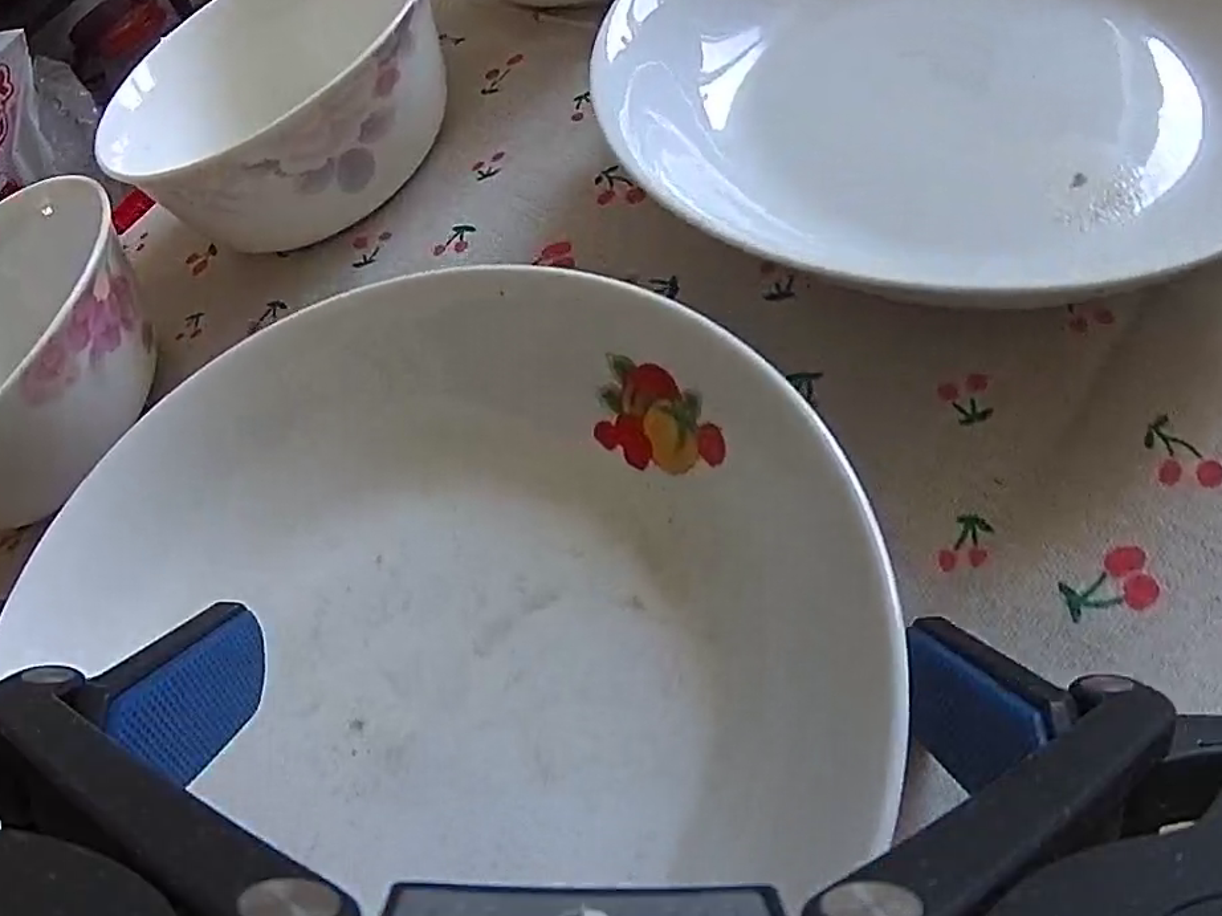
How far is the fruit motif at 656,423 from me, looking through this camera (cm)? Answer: 17.7cm
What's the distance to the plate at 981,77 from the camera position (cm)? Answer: 22.8cm
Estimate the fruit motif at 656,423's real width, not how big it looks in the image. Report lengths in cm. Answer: 1.7cm
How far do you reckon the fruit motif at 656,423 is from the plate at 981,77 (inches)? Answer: 5.2in
